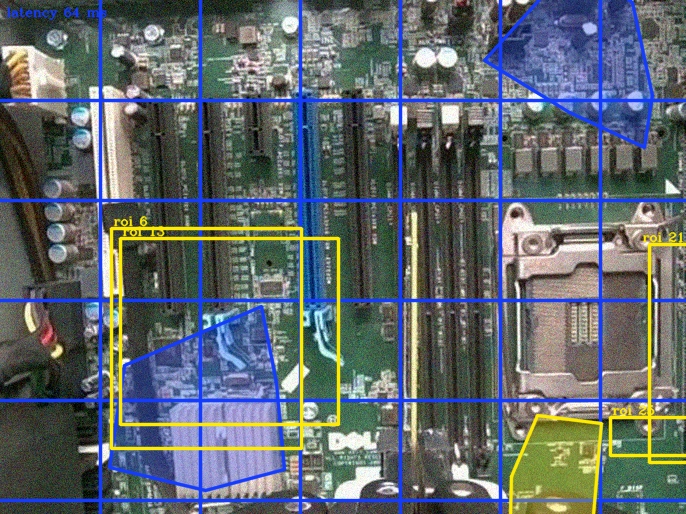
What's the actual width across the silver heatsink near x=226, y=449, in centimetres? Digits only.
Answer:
4.4
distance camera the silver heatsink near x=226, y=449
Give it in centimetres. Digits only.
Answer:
23.8
